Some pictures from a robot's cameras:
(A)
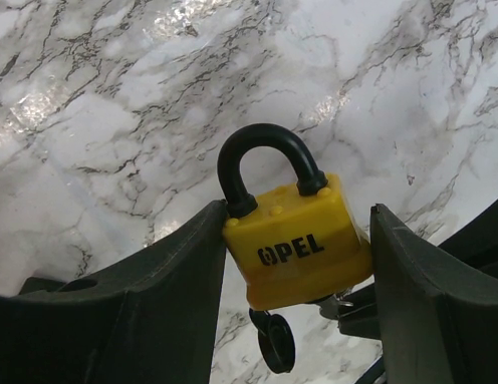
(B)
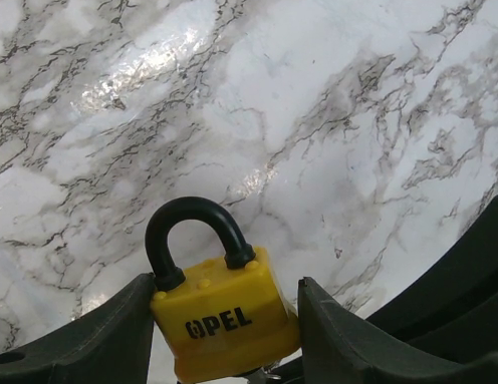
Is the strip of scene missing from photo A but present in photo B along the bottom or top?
top
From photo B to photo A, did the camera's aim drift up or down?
down
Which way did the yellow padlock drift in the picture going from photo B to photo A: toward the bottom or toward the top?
toward the top
